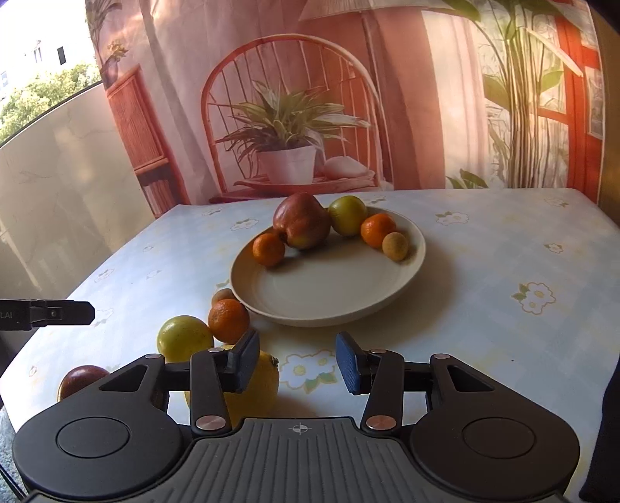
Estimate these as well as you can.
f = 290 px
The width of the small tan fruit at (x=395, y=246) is 27 mm.
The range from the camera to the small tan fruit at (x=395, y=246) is 266 mm.
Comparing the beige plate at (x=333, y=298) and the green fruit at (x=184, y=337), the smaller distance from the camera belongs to the green fruit.
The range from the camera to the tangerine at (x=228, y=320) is 229 mm.
